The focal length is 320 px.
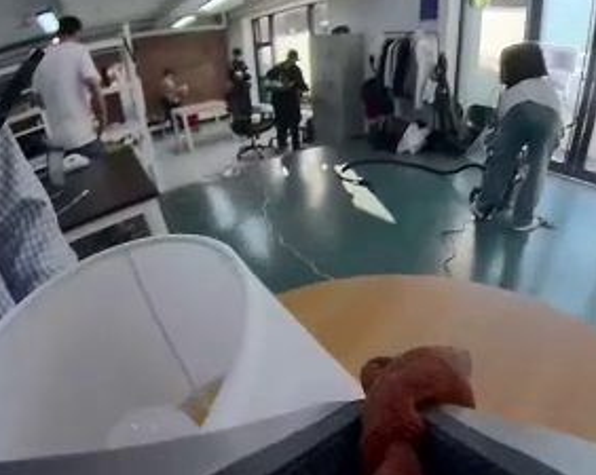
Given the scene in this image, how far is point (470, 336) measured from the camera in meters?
0.506

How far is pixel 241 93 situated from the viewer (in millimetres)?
5500

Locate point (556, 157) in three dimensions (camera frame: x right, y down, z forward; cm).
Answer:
(287.6, -98.0, 279.1)

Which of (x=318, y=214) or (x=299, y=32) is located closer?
(x=318, y=214)

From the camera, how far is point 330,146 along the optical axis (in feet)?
14.770

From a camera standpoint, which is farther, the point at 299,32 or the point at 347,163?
the point at 299,32

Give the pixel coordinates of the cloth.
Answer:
(398, 427)

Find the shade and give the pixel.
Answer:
(127,332)

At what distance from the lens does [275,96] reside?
16.455 feet

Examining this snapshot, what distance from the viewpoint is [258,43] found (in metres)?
6.547

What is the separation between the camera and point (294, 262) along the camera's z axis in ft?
7.213

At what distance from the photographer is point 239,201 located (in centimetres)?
323.3

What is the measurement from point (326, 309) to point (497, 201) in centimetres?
213.9

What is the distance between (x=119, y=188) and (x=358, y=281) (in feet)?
4.005

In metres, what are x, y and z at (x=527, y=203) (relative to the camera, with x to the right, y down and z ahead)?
(1.668, -0.272, 1.944)

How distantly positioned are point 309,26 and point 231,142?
2.571 meters

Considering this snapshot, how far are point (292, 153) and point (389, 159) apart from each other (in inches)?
53.93

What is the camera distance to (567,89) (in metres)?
2.459

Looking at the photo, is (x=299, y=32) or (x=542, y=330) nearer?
(x=542, y=330)
